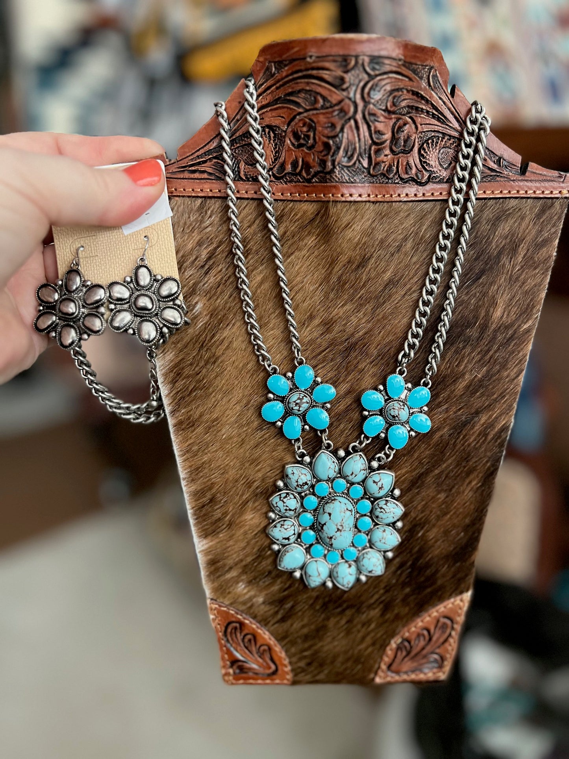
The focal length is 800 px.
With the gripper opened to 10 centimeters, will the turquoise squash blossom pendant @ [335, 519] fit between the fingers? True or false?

true

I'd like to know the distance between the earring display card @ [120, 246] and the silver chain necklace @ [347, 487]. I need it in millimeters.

176 millimeters

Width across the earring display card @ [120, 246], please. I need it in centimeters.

6.2 centimeters

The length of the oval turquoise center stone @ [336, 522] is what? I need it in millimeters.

29 millimeters

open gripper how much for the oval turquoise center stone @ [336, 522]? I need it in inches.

0.8 inches

